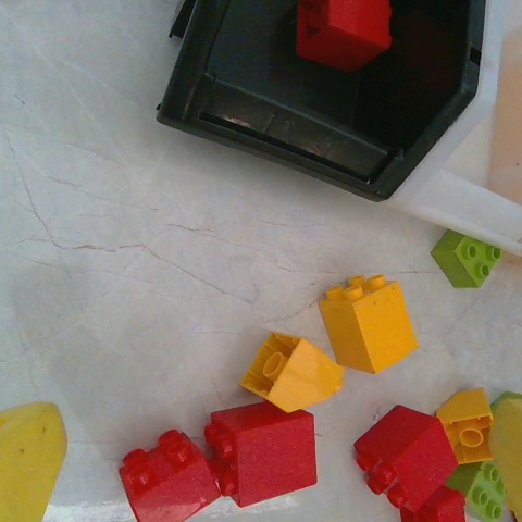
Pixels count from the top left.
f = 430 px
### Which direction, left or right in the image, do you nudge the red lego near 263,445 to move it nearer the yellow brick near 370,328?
right

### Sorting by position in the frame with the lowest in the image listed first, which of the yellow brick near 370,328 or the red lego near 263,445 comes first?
the red lego

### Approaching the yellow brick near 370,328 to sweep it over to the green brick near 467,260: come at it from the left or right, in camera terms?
left

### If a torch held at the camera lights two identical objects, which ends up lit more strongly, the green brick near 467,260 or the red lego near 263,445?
the red lego

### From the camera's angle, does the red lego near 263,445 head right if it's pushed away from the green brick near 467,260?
no

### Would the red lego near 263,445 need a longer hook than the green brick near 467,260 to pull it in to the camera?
no

